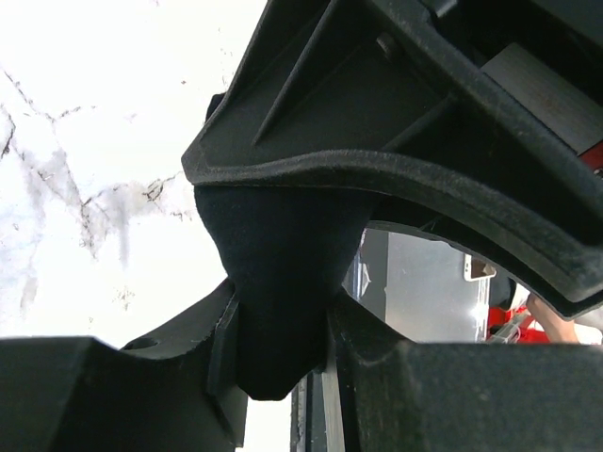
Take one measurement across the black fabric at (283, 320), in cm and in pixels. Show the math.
Real span ≈ 6.0 cm
Opposite edges: (281, 398), (287, 189)
Apparent span = √((287 − 281)² + (398 − 189)²) = 209 px
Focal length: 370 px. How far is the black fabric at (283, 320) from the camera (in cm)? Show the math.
Depth = focal length × real span / apparent span = 370 × 6.0 / 209 = 10.6 cm
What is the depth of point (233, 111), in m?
0.12
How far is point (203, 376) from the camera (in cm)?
6.8
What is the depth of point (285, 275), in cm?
10.2
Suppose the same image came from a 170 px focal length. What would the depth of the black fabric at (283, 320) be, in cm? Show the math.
Depth = focal length × real span / apparent span = 170 × 6.0 / 209 = 4.9 cm
